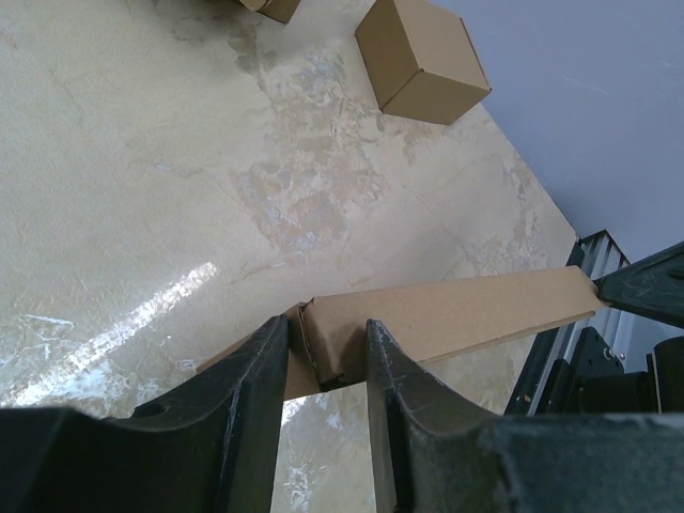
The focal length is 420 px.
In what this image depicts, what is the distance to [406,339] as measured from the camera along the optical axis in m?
0.159

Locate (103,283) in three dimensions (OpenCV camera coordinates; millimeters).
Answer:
(-136, 13, 228)

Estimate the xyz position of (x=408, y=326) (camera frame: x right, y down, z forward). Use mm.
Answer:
(23, 26, 162)

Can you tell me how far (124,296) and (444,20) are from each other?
0.409 meters

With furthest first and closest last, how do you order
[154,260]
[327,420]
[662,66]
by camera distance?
1. [662,66]
2. [327,420]
3. [154,260]

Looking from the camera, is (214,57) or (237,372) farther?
(214,57)

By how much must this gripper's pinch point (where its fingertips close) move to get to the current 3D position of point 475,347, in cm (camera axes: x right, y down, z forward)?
(6.3, 1.4, 3.2)

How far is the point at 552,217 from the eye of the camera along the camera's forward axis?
0.547m

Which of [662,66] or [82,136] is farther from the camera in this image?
[662,66]

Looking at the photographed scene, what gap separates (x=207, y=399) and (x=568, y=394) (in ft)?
1.394

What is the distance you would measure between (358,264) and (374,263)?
17 millimetres

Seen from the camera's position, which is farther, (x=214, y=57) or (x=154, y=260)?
(x=214, y=57)

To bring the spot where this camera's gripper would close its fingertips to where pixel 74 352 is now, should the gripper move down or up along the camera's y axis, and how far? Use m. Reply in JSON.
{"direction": "down", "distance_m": 0.023}

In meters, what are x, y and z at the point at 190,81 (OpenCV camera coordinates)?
(-0.118, -0.133, 0.308)

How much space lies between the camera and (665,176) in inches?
20.65

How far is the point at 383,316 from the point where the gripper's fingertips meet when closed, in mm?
23

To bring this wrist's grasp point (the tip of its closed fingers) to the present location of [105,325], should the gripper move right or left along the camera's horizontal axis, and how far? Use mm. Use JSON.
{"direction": "left", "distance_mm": 123}

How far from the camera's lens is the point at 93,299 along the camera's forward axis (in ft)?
0.732

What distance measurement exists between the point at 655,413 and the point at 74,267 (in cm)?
43.9

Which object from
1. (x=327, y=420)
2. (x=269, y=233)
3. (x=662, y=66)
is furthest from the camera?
(x=662, y=66)

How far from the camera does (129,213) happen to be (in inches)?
9.83

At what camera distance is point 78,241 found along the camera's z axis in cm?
22.9

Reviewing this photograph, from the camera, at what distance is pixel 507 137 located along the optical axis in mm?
603

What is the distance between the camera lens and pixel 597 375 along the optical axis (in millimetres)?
450

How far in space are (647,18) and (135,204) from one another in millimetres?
551

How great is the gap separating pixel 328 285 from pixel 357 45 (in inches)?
11.03

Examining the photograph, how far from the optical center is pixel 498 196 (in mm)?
490
